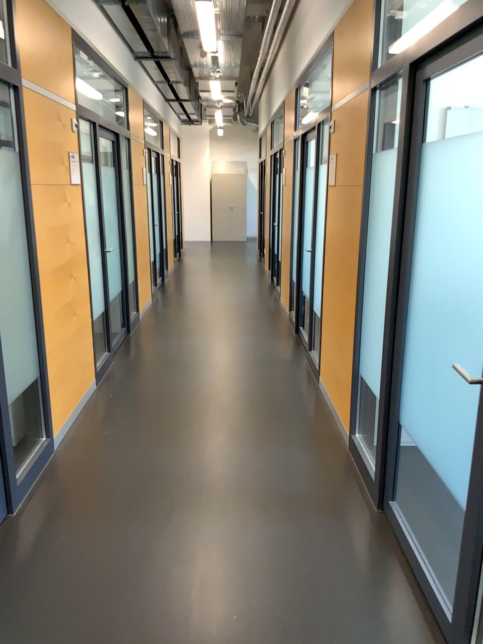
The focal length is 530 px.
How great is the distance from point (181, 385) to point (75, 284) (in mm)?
1176

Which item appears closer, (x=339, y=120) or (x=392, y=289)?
(x=392, y=289)

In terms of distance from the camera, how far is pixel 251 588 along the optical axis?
212cm

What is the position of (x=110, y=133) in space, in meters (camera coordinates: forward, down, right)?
(4.91, -1.67, -1.19)

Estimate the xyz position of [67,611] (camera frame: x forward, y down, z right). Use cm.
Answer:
(200, 111, -65)

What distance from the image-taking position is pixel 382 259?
2.70 m

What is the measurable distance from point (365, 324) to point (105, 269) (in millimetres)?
2568

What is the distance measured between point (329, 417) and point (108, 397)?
64.9 inches

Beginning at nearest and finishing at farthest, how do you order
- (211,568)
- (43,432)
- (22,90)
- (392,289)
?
(211,568) → (392,289) → (22,90) → (43,432)

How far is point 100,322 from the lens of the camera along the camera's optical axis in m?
4.49

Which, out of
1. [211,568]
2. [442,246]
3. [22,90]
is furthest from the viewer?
[22,90]

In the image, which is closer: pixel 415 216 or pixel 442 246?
pixel 442 246

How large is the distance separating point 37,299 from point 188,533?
1.46 metres

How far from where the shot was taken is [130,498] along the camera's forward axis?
8.98 feet

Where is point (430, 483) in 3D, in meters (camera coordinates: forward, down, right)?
(2.79, 0.88, 0.99)

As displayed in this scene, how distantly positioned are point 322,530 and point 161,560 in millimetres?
748

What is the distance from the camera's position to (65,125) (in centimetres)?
341

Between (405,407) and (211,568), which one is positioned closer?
(211,568)

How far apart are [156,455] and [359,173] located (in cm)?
199

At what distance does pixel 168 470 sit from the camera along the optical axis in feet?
9.85

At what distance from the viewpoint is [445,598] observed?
2.06m

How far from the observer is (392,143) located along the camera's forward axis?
2508 millimetres

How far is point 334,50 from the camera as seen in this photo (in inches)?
139
